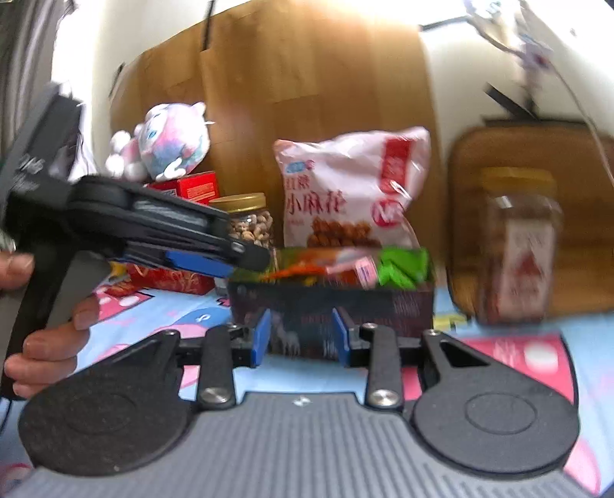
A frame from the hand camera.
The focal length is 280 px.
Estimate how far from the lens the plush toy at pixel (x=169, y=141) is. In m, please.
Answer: 0.429 metres
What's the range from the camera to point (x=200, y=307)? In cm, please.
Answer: 40.4 centimetres
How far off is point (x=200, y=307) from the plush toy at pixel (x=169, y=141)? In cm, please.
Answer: 27.9 centimetres
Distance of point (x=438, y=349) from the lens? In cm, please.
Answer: 7.6 centimetres
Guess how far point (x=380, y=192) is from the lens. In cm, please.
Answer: 37.5 centimetres
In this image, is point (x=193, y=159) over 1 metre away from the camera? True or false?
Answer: False
